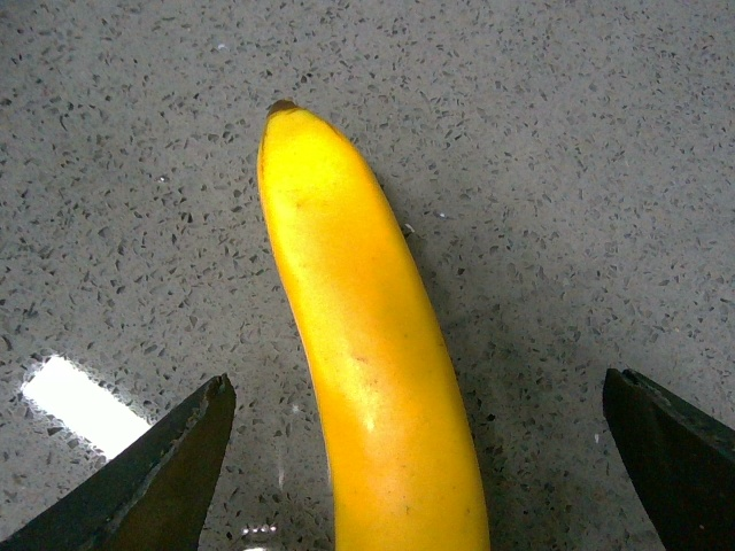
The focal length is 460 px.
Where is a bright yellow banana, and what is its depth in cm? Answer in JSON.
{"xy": [407, 482], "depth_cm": 9.6}
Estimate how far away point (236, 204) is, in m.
0.145
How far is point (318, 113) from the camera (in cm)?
15.6
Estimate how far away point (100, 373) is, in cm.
12.9
